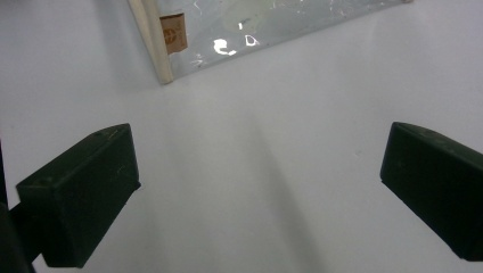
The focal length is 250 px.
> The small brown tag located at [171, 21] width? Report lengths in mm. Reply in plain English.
The small brown tag located at [171, 21] is roughly 15 mm across.
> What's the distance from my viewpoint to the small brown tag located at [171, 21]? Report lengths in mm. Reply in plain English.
The small brown tag located at [171, 21] has a depth from the camera of 168 mm.
